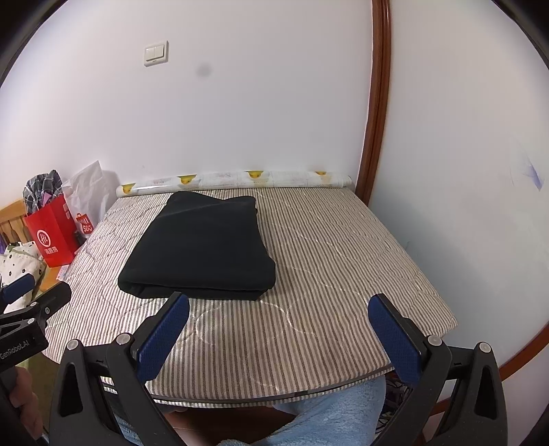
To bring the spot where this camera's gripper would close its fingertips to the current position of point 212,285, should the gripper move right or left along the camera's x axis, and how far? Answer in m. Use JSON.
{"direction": "left", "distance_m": 0.099}

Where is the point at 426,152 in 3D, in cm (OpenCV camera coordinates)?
(47.2, -25.2, 51.3)

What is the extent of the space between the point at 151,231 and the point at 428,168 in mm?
778

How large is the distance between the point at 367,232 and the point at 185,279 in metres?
0.446

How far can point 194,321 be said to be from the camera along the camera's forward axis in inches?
11.29

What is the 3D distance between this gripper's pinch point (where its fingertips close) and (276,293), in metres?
0.240

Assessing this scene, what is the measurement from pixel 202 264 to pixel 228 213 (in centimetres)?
20.1

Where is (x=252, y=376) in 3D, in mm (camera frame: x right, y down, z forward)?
(-31, 182, 222)

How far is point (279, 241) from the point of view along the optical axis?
1.592 feet

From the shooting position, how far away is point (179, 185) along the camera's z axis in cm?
68.8

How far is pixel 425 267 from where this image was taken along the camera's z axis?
1.824 feet

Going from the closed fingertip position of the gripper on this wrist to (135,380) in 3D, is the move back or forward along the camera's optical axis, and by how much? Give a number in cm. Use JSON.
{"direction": "back", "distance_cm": 8.5}

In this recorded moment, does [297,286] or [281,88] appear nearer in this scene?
[297,286]

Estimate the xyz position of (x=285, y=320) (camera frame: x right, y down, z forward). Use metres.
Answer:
(0.013, 0.138, 0.311)

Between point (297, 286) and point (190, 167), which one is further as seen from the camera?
point (190, 167)

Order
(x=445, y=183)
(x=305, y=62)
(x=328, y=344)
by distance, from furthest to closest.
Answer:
(x=305, y=62) > (x=445, y=183) > (x=328, y=344)

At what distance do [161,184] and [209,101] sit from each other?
33.9 centimetres

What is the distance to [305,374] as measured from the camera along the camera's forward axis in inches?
9.05

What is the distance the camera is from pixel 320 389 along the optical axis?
217 mm

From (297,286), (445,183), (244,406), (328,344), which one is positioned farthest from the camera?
(445,183)

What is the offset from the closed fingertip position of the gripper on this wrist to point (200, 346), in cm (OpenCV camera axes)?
(-10.7, 12.2, 12.2)

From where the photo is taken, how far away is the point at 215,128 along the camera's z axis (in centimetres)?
65.9

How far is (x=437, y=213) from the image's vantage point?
19.73 inches

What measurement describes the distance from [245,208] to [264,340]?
0.344m

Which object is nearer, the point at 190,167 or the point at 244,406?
the point at 244,406

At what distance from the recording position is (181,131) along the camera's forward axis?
0.636 meters

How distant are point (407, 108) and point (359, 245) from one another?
0.540 metres
